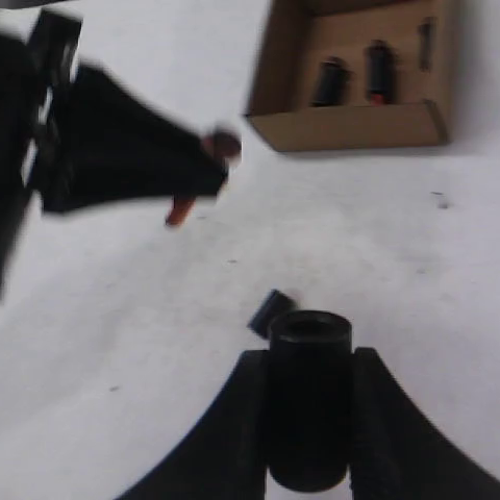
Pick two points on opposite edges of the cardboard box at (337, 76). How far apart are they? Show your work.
True size ≈ 16.5 cm
Endpoints: (254, 76), (452, 76)
Size in pixels = 452 - 254 = 198 px
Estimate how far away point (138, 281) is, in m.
0.48
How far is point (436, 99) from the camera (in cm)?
35.2
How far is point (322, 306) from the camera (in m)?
0.36
